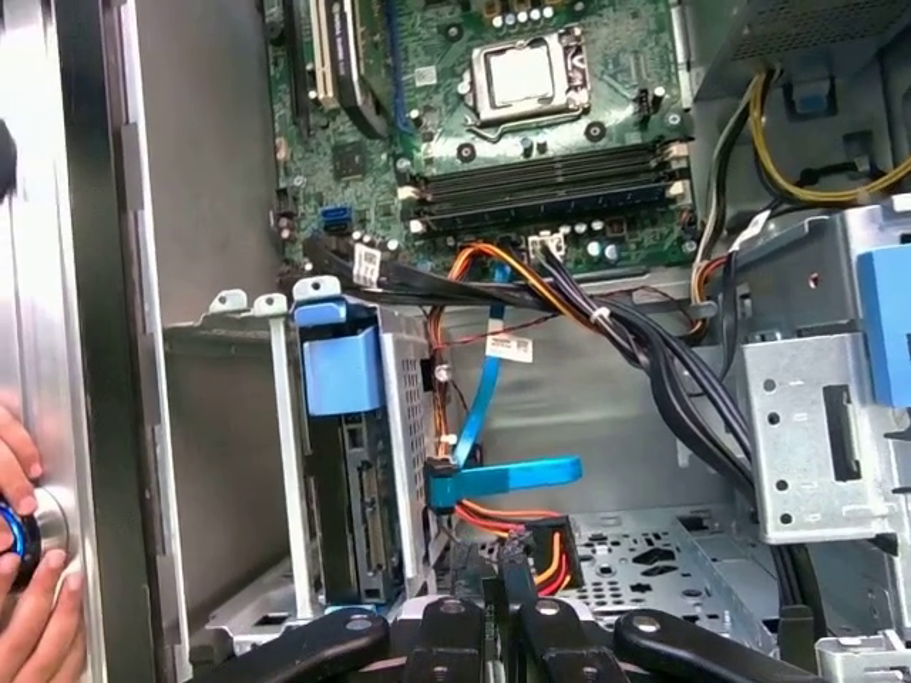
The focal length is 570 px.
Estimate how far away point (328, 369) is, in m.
0.197
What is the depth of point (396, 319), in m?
0.227
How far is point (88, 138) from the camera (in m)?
0.195
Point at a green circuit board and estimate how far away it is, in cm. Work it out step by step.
Position in the image: (330, 167)
Opposite edges: (276, 136), (686, 136)
Size in the image = 686 - 276 = 410 px
True size ≈ 24.4 cm
Depth = focal length * true size / size in the image = 570 * 24.4 / 410 = 33.9 cm
